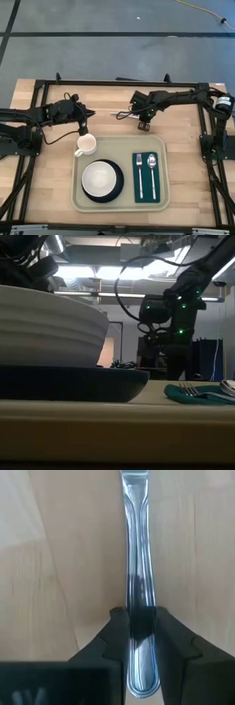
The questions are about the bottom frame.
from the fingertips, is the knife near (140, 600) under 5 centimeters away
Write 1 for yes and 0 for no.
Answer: 1
